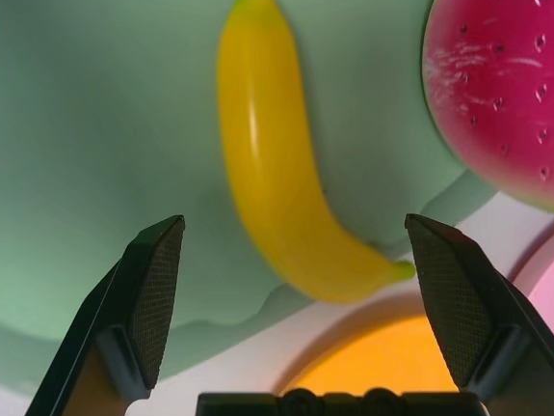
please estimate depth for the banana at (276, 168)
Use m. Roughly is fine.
0.15 m
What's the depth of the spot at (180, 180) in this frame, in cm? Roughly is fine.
16 cm
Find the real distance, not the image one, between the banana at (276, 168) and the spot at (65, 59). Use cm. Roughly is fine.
9 cm
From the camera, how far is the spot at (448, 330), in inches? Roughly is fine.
4 in
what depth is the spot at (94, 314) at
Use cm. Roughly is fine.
8 cm
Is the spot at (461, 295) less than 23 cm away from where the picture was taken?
Yep
